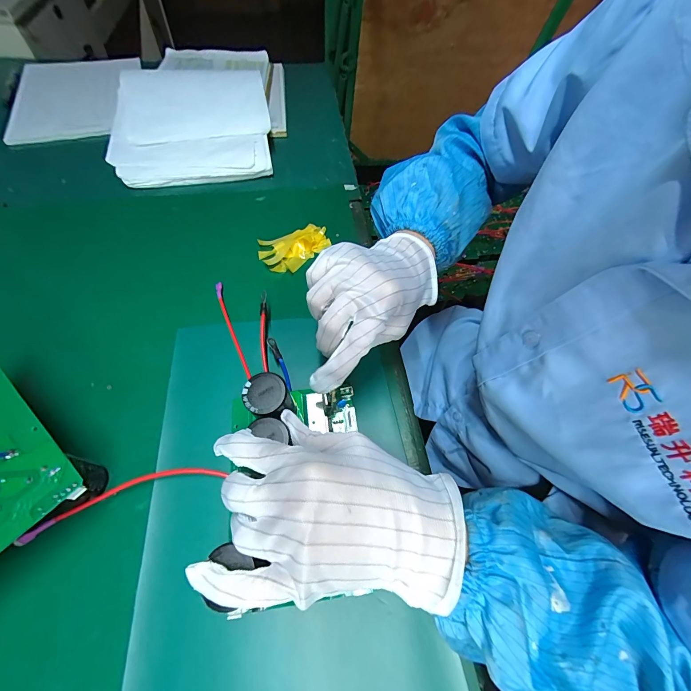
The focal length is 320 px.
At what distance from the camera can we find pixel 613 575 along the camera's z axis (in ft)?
0.635

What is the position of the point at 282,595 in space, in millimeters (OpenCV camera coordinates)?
(-34, 134, 173)

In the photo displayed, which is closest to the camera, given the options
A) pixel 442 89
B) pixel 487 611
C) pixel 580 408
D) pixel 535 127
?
pixel 487 611

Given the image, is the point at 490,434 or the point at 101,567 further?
the point at 490,434

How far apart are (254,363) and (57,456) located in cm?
17.0

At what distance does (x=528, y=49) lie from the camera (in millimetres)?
734

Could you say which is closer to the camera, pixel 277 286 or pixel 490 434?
pixel 490 434

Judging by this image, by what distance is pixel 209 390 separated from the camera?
0.324 metres

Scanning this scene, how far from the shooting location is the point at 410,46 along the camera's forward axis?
0.699m

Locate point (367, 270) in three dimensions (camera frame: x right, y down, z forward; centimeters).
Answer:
(1.7, -5.8, 25.0)

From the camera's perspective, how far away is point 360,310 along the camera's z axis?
0.246m

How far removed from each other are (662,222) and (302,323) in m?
0.294

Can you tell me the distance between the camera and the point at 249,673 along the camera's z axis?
0.718 ft

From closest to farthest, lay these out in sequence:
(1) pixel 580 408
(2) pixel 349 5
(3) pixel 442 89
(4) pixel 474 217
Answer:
(1) pixel 580 408 < (4) pixel 474 217 < (2) pixel 349 5 < (3) pixel 442 89

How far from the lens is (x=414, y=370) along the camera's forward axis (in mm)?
479

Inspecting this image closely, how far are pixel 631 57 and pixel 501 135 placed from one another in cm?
13.1

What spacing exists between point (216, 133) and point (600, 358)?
56.0 cm

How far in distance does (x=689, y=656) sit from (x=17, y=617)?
42.5 cm

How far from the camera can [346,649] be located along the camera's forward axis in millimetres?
228

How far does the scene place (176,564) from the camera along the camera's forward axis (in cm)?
24.8

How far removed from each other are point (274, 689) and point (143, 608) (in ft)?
0.351

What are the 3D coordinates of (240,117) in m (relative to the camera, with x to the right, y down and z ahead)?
(-0.162, -0.351, 0.499)

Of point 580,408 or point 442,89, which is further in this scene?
point 442,89
